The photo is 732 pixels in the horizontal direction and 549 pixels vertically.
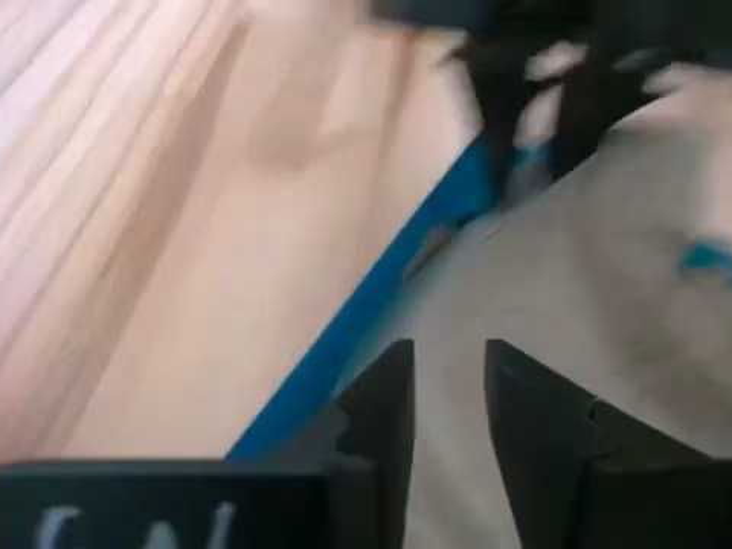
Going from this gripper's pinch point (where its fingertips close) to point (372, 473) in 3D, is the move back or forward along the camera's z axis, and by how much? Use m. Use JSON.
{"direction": "back", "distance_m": 0.052}

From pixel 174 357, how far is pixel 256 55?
0.776ft

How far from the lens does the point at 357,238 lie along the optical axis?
1.006ft

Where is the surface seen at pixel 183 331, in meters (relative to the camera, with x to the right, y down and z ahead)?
(-0.096, 0.030, 0.269)

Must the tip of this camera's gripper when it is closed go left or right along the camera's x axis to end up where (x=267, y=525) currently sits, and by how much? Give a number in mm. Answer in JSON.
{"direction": "left", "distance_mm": 26}

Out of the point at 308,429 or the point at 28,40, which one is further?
the point at 28,40

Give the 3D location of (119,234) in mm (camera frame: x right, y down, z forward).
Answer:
(-140, -23, 293)

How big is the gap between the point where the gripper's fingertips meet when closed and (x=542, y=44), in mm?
157

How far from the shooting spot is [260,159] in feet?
1.078

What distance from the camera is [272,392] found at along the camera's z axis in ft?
0.842

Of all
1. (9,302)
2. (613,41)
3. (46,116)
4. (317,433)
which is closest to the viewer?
(317,433)

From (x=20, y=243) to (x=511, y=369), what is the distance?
29.5 centimetres

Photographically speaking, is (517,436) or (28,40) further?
(28,40)

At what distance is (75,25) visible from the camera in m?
0.374

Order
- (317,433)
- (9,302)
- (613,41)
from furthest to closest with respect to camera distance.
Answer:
(9,302), (613,41), (317,433)

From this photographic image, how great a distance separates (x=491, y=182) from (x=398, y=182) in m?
0.086

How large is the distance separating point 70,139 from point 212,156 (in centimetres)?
8.6

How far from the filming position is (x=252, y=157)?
12.94 inches

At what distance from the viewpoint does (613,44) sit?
21.6 centimetres

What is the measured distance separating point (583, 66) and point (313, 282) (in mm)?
181

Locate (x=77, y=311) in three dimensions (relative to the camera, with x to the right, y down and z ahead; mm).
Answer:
(-150, 20, 269)

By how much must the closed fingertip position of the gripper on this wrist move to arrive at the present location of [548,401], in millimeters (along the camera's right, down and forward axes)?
(8, -1, -36)

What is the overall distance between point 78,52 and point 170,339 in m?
0.233

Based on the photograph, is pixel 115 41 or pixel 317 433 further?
pixel 115 41

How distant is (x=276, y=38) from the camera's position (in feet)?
1.271

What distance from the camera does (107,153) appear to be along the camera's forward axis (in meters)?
0.321

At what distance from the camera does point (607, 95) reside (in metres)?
0.226
